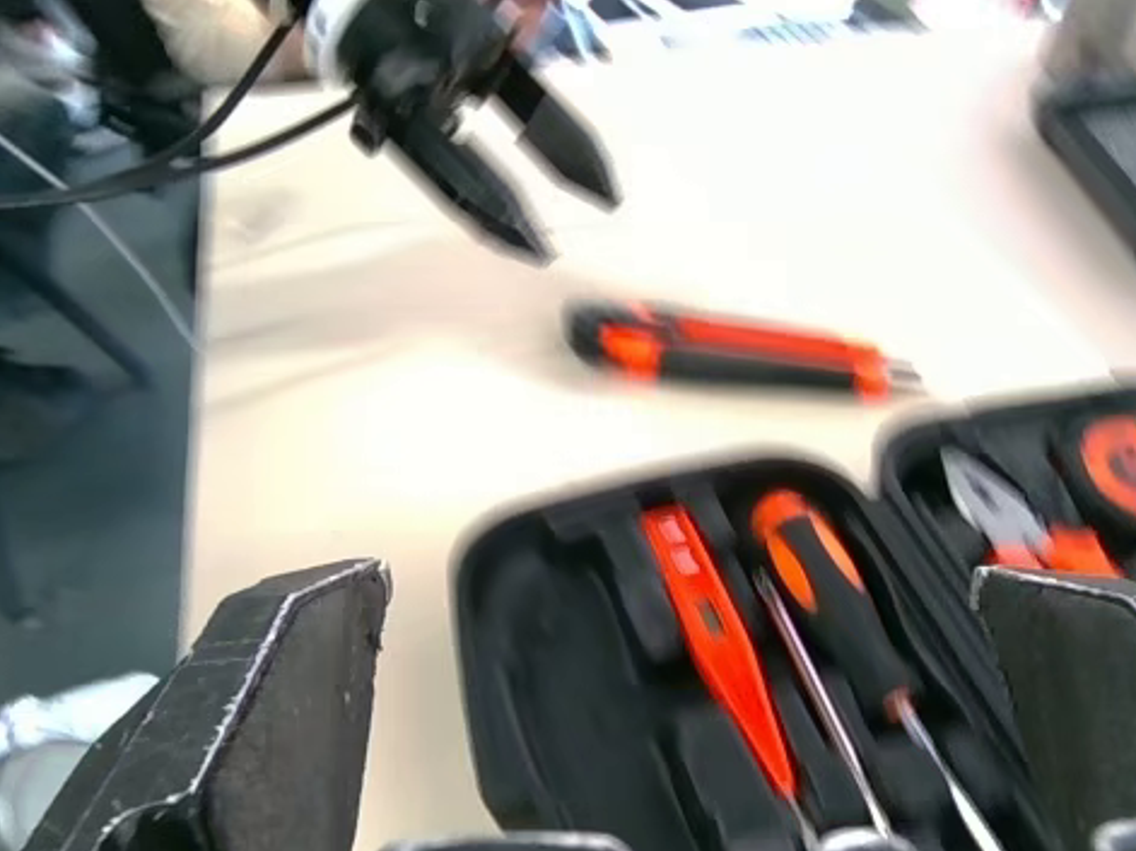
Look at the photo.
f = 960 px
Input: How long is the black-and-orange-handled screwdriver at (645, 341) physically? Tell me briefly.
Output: 14.7 cm or so.
